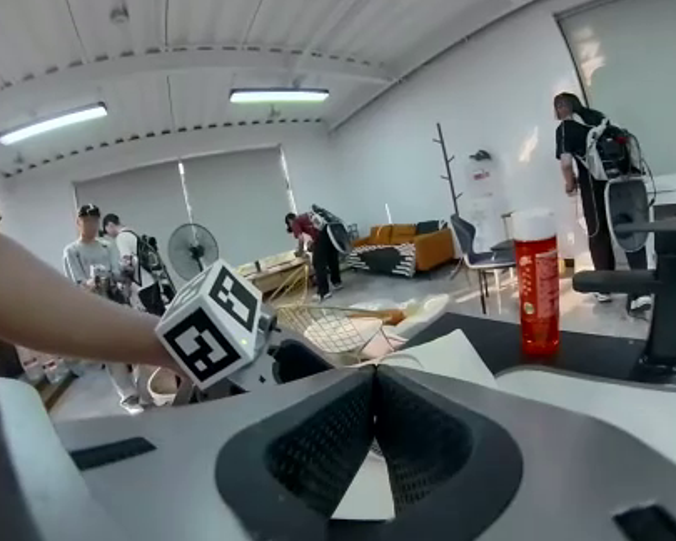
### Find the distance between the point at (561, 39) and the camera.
120.7 cm

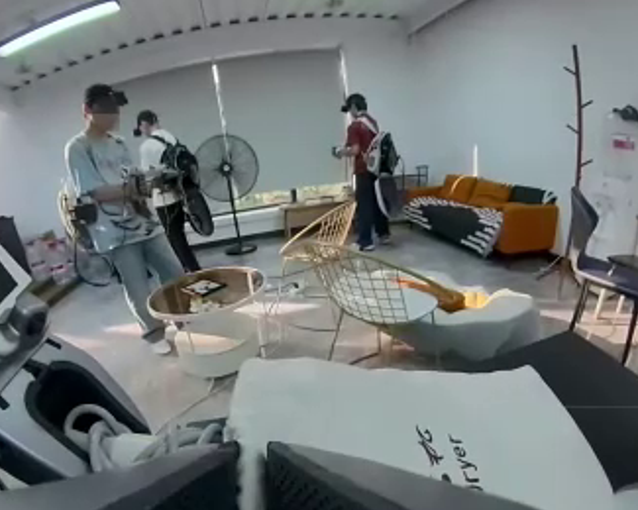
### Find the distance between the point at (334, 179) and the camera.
438.7 cm

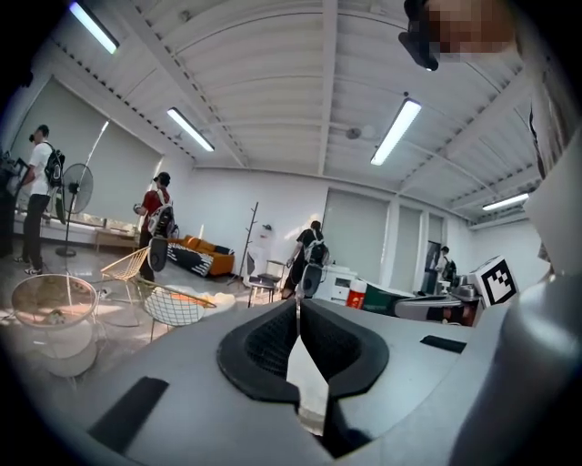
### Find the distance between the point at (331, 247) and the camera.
307.2 cm

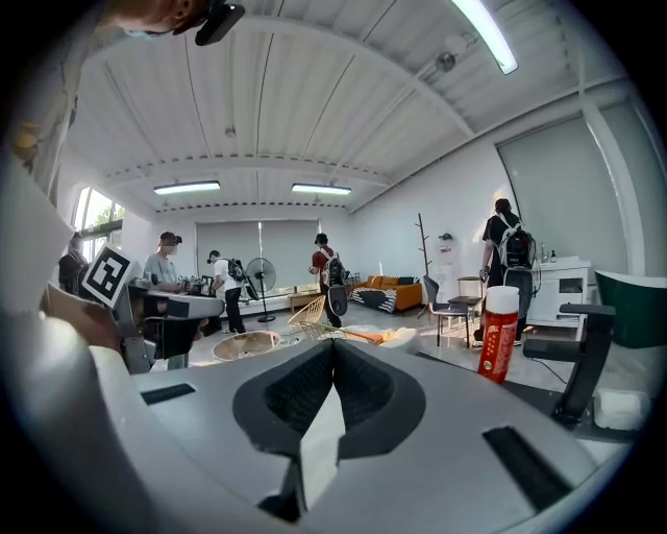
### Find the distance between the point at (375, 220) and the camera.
400.9 cm

